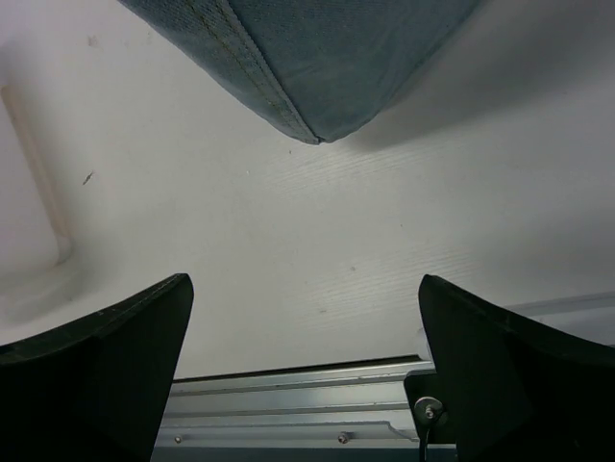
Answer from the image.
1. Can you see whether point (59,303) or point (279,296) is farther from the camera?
point (59,303)
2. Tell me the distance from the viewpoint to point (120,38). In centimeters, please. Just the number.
45.0
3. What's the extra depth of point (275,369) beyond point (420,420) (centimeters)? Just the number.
7.7
